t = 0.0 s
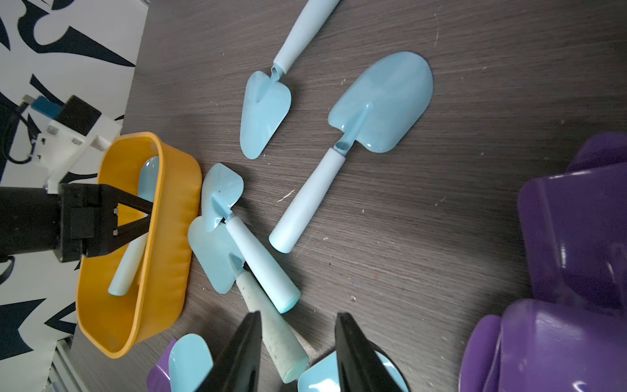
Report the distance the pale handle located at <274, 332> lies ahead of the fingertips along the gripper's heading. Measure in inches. 2
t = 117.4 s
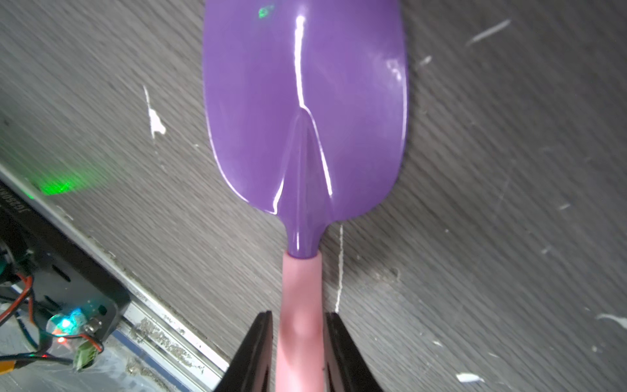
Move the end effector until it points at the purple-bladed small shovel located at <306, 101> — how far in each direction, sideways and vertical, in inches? 0 right and 3 up
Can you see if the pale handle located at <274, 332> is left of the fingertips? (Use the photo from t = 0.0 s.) yes
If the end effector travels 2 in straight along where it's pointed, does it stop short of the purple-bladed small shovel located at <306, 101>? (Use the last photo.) no
